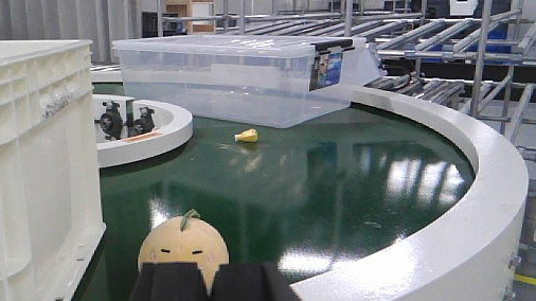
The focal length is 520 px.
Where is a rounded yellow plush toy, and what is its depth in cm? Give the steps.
Location: (181, 240)
Edges: (150, 234), (228, 258)
Size in the image = √((228 − 150)² + (258 − 234)²) = 82 px
Real size ≈ 7.1 cm
Depth = focal length × real size / size in the image = 520 × 7.1 / 82 = 45.0 cm
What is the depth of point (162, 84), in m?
1.23
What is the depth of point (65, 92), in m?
0.47
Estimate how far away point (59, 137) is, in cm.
47.5
